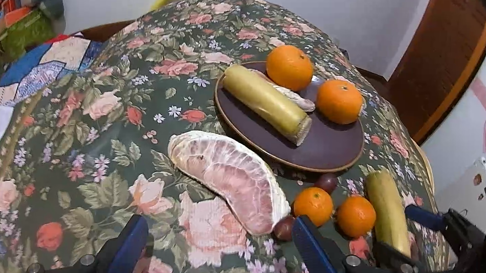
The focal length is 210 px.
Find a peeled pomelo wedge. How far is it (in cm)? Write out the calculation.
Position in the image: (234, 176)
Endpoints: (215, 192), (252, 151)
Span in pixels = √((252 - 215)² + (192 - 151)²) = 55 px
Actual span ≈ 4.6 cm
Distance from the camera = focal length × actual span / span in pixels = 210 × 4.6 / 55 = 17.6 cm
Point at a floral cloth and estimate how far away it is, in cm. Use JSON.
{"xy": [101, 163], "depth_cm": 15.4}
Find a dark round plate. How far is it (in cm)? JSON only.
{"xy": [329, 146], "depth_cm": 21.7}
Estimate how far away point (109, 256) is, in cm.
7.1
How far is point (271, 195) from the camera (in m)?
0.16
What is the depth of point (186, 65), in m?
0.28
